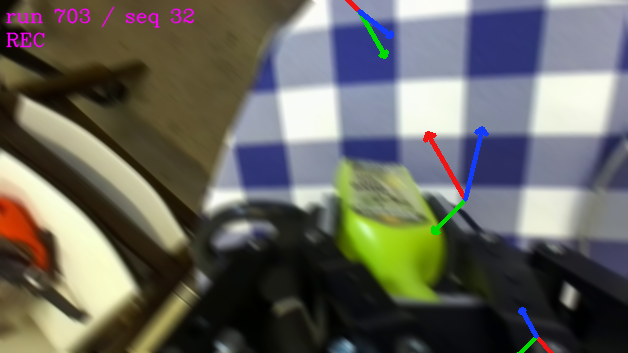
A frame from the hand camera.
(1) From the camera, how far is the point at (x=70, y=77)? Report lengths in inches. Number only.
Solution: 33.6
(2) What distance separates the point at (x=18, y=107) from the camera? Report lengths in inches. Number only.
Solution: 27.6
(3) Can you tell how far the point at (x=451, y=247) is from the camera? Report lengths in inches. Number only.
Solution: 5.5
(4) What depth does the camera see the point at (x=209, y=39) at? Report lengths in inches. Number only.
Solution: 40.8
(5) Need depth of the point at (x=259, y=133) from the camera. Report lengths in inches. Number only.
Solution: 11.1
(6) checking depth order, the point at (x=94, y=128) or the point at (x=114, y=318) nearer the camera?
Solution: point at (x=114, y=318)
